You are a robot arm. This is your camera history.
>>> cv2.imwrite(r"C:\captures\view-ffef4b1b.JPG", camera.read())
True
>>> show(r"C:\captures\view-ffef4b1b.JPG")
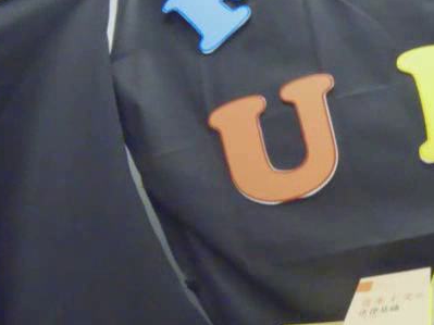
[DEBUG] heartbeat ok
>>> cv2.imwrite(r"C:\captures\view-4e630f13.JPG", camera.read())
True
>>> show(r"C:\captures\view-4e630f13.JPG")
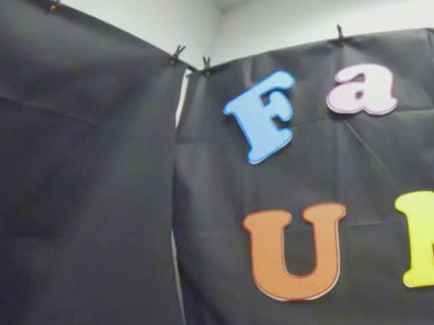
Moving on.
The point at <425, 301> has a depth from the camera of 77.5 cm.
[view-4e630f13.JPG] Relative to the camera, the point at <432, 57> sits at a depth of 105.3 cm.
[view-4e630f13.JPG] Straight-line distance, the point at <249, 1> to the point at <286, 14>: 47.2 cm.
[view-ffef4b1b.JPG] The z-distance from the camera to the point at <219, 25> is 96.3 cm.
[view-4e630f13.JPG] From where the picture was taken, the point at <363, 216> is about 97.4 cm away.
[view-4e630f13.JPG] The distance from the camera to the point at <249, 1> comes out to 234.7 cm.
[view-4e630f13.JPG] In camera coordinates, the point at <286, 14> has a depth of 203.4 cm.
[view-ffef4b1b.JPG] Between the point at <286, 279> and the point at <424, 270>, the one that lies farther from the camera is the point at <286, 279>.
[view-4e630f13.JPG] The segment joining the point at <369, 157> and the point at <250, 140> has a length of 43.4 cm.
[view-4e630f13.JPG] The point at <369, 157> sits 103.1 cm from the camera.
